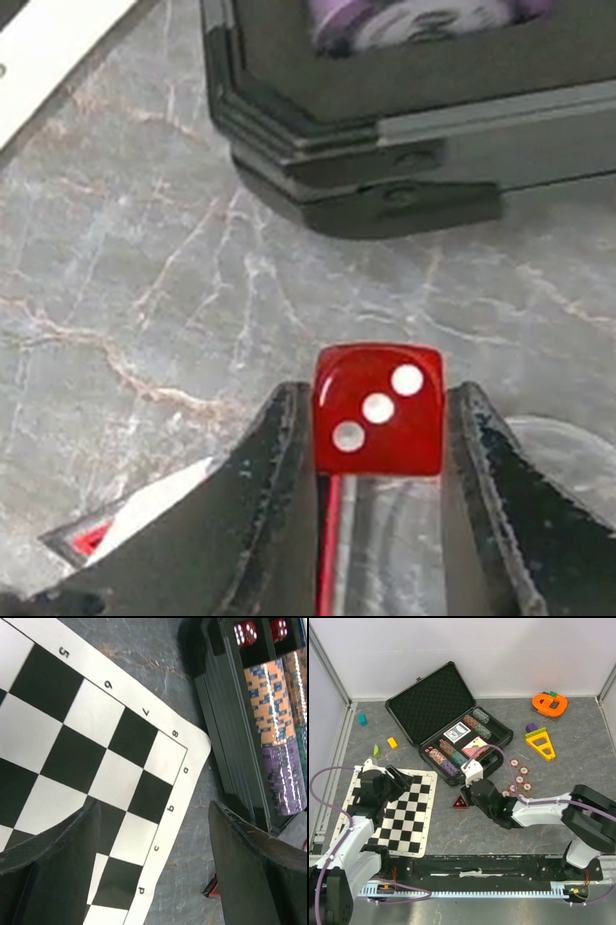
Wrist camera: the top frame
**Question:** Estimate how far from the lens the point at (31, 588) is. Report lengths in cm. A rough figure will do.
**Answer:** around 22cm

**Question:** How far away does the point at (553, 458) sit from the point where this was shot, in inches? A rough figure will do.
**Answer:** around 8in

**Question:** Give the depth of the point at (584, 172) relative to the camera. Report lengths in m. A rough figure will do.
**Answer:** around 0.19m

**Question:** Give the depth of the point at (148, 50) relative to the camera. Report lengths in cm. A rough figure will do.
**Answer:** around 24cm

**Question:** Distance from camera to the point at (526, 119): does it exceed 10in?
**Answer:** no

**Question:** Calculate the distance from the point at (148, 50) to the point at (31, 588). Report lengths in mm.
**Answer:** around 119mm

